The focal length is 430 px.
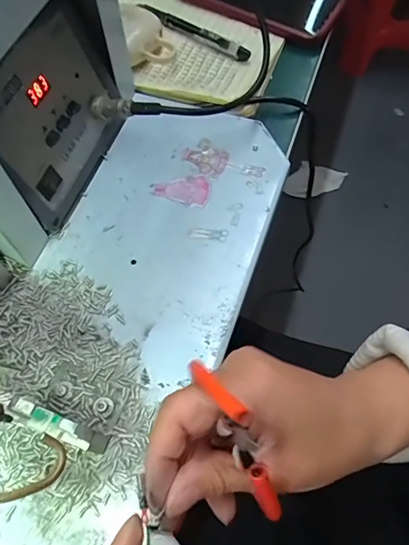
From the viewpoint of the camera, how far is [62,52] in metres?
0.300

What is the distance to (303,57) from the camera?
0.439 meters

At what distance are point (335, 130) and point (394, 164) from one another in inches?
8.03

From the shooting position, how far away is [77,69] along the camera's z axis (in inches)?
12.36

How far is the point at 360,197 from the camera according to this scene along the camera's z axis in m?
1.296

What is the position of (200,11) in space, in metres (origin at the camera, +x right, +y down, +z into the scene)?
(-0.004, -0.268, 0.445)

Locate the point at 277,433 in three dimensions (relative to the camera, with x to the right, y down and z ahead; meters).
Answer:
(0.031, 0.068, 0.184)

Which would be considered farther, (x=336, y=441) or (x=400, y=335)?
(x=400, y=335)

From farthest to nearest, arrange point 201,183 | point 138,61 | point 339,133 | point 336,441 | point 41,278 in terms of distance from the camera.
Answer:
point 339,133 > point 138,61 > point 201,183 > point 41,278 > point 336,441

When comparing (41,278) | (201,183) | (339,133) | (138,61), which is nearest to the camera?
(41,278)

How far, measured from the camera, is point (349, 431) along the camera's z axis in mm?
195

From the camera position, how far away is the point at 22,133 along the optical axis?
0.278 meters

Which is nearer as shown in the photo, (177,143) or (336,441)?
(336,441)

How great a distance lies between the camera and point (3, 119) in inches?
10.34

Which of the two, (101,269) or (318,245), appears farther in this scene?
(318,245)

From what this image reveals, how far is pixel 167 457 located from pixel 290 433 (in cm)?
5.3

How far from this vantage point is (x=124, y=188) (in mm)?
339

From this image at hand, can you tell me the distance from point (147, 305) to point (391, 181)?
1.172 m

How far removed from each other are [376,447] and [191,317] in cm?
13.4

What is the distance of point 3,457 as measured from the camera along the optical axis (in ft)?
0.829

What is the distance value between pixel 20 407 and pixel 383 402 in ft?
0.607

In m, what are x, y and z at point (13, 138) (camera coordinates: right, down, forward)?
(-0.119, -0.084, 0.271)

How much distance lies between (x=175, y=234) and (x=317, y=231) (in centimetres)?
107.0
